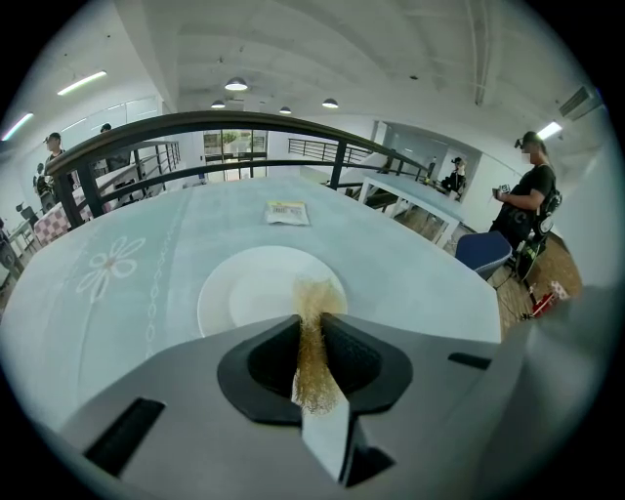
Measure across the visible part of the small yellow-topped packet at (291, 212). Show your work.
Actual span: about 8.9 cm
Edge pixels: (265, 211), (307, 214)
Apparent span = sqrt((307 - 265)^2 + (214 - 211)^2) = 42 px
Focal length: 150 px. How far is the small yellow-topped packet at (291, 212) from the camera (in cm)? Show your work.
Depth = focal length * actual span / apparent span = 150 * 8.9 / 42 = 31.8 cm
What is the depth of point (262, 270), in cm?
17.2
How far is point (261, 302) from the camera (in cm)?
14.4
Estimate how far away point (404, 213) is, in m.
2.447
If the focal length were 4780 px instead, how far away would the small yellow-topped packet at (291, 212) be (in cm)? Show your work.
Depth = focal length * actual span / apparent span = 4780 * 8.9 / 42 = 1012.9 cm
